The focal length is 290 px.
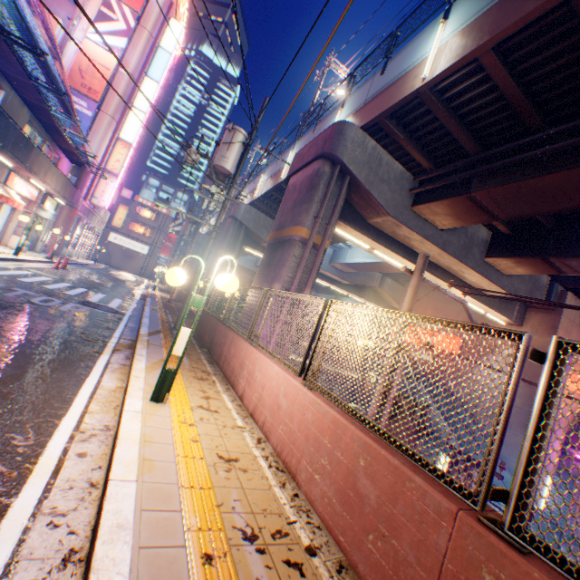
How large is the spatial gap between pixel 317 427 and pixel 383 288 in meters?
28.2

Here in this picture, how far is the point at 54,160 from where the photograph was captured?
21.9m

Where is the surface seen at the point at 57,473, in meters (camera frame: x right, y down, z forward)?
(-2.12, 1.67, 2.64)

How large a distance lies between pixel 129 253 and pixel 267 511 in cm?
5503

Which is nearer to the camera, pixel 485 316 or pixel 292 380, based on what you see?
pixel 292 380

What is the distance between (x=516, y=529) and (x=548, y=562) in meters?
0.19

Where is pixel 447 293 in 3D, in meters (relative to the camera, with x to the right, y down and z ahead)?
(3.44, 0.07, 6.35)

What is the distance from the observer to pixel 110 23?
2516 centimetres

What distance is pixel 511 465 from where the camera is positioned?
16656 millimetres

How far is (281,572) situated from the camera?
86.7 inches

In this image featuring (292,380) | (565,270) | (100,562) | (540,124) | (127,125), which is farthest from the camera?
(127,125)

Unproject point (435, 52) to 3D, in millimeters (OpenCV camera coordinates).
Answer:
(4099, -6703, 8172)

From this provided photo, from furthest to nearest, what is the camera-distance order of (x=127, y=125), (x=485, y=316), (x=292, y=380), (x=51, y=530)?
(x=127, y=125)
(x=485, y=316)
(x=292, y=380)
(x=51, y=530)

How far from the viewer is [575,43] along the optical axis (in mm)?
6375

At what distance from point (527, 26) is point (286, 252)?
8.24 metres

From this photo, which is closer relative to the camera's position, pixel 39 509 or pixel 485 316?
pixel 39 509

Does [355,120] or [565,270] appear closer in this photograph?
[355,120]

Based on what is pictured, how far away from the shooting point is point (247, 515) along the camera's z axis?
2.67 meters

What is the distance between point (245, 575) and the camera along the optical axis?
6.81 ft

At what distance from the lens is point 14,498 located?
2.25 metres

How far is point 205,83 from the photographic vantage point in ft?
260

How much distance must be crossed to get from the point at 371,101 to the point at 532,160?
5646 millimetres

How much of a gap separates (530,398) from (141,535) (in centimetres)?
2174
